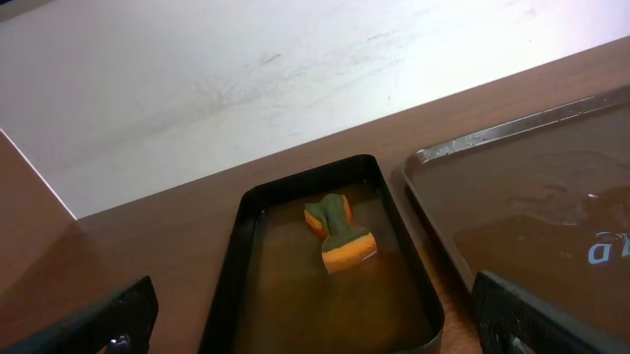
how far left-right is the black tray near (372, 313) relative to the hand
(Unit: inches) 2in to the right.
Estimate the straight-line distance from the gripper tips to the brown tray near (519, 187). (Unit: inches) 13in.
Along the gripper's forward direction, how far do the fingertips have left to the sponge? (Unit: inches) 7in.
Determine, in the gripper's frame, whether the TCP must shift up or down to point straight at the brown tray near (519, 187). Down.
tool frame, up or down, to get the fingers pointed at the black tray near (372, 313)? Down.
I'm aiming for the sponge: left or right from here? Right.
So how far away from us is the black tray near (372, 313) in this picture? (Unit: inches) 11in.
